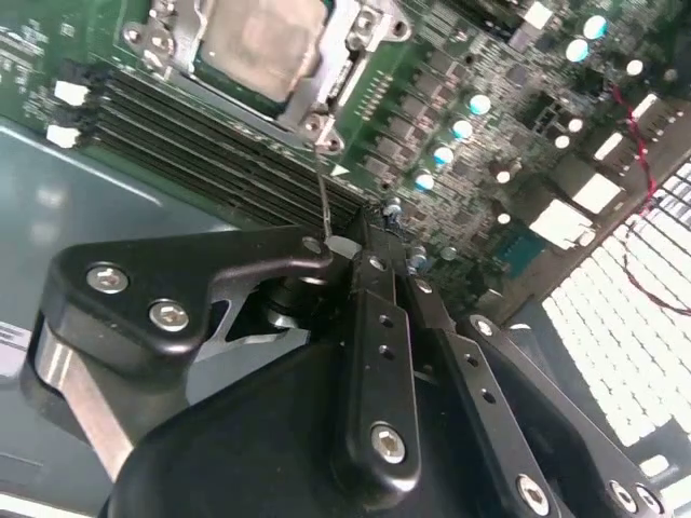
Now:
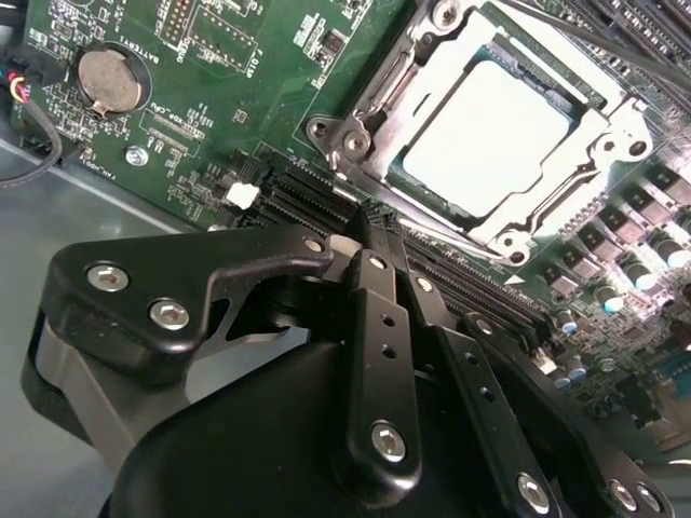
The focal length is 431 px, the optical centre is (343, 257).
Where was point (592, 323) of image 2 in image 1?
[421, 209]
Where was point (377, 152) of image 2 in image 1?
[180, 49]
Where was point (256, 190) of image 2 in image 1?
[84, 90]
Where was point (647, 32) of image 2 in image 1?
out of view
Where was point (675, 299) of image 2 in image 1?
[485, 178]
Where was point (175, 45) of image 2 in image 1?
out of view
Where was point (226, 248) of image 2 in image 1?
on the gripper
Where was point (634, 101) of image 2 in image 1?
out of view
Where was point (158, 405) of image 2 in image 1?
on the gripper
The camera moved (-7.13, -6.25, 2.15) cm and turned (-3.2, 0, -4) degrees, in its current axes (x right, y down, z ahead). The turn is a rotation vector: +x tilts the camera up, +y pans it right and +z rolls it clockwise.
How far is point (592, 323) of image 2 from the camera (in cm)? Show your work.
In image 1: (421, 209)
Lens distortion: small
With the camera's turn undone = (421, 209) rotated by (3.2, 0, 4) degrees = (426, 190)
Shift in x = 426 - 592 = -166 px
Pixels from centre = 426 - 343 = 83 px
Depth = (focal length * move right - pixels from centre * move ahead) / shift = (431 * (-7.13) - 83 * 2.15) / (-166) = (-3073.03 - 178.45) / (-166) = -3251.48 / (-166) = 19.6 cm
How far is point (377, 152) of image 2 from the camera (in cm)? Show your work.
In image 1: (180, 49)
Lens distortion: small
With the camera's turn undone = (180, 49) rotated by (3.2, 0, 4) degrees = (191, 7)
Shift in x = 191 - 377 = -186 px
Pixels from centre = 191 - 343 = -152 px
Depth = (focal length * move right - pixels from centre * move ahead) / shift = (431 * (-7.13) - (-152) * 2.15) / (-186) = (-3073.03 - (-326.8)) / (-186) = -2746.23 / (-186) = 14.8 cm
